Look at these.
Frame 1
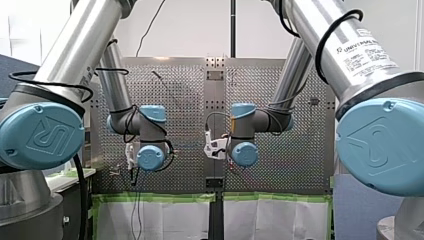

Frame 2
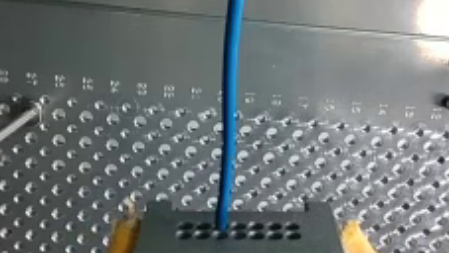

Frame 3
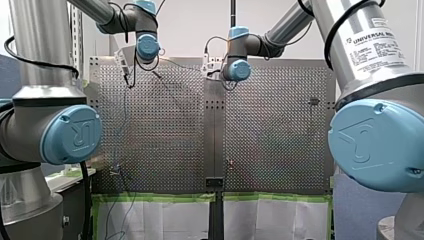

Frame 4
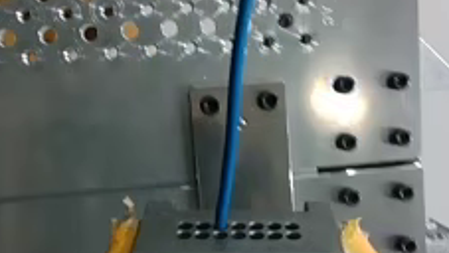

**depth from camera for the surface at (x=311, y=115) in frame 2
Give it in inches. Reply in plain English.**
The surface at (x=311, y=115) in frame 2 sits about 17.5 inches away.

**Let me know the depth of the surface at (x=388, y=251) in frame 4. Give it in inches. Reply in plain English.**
The camera is 12.9 inches from the surface at (x=388, y=251) in frame 4.

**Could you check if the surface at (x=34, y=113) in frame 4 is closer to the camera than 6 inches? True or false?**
False.

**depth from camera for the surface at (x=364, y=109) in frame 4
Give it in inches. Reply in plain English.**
Close to 12.6 inches.

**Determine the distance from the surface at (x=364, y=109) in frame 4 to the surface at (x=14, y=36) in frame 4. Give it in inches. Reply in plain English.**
I'd say 7.2 inches.

